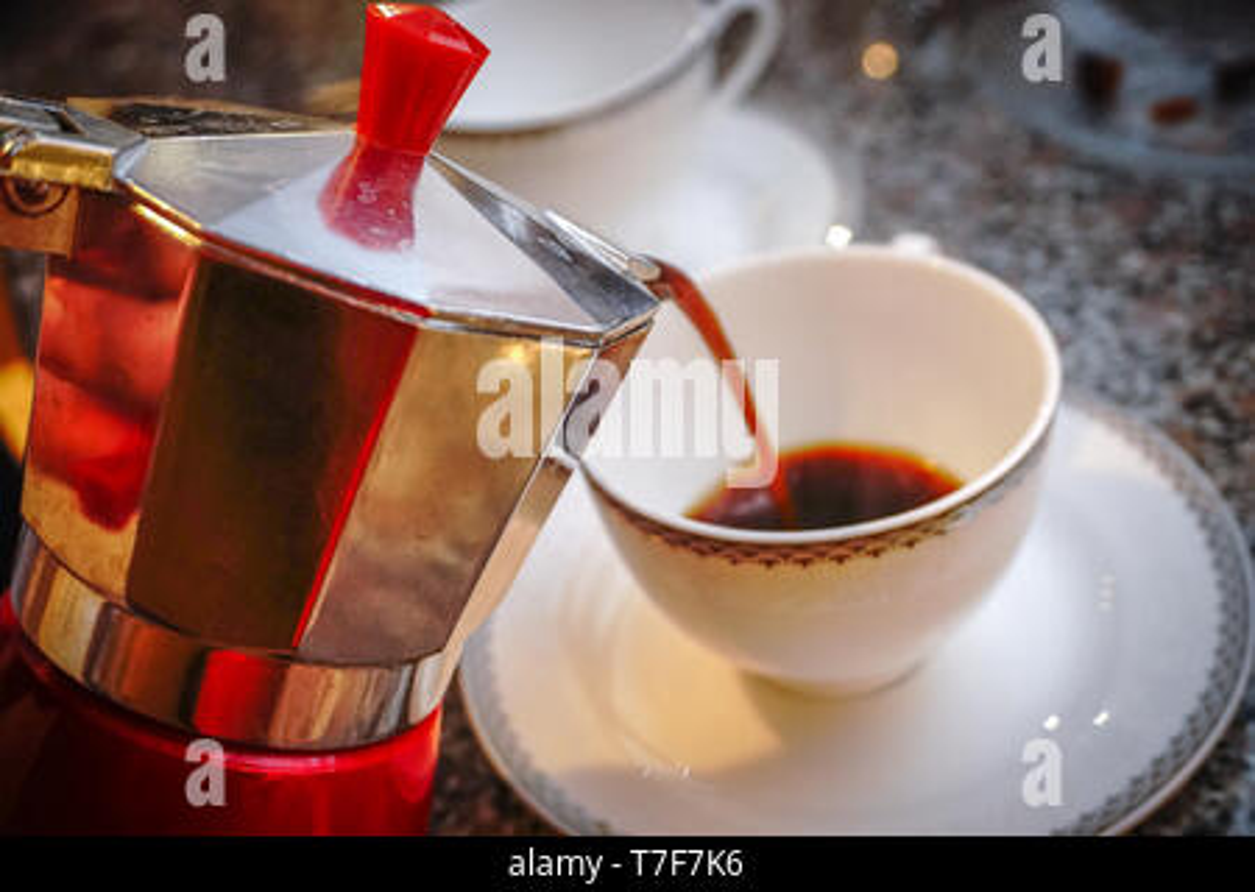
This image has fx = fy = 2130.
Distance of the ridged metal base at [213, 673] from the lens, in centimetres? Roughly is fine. 29 centimetres
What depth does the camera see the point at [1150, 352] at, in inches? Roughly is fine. 16 inches
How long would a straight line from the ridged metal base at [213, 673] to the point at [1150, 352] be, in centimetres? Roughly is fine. 21 centimetres
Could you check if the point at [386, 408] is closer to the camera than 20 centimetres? no
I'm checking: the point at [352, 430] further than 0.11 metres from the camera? yes
